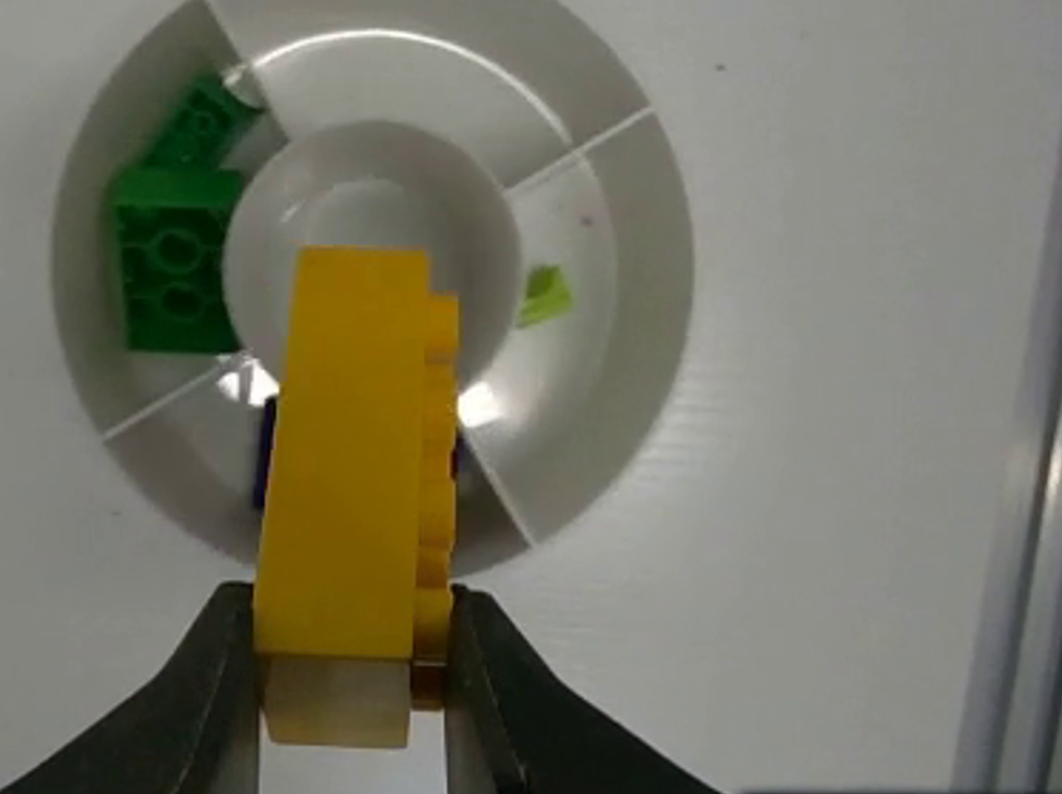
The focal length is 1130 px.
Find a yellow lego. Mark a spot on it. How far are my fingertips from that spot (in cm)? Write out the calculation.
Where the fingertips would meet: at (355, 603), depth ~ 14.9 cm
Yellow lego: at (351, 570), depth ~ 13.3 cm
Ahead = object depth - fingertip depth = 13.3 - 14.9 = -1.6 cm
Right of the fingertips ~ 0.0 cm
Down from the fingertips ~ -0.6 cm
Distance = sqrt(ahead**2 + right**2 + down**2) = sqrt((-1.6)**2 + 0.0**2 + (-0.6)**2) = 1.7 cm
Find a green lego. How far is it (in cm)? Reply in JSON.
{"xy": [169, 214], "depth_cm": 28.8}
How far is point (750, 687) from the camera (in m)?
0.363
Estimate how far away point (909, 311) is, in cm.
35.0
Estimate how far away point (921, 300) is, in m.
0.350
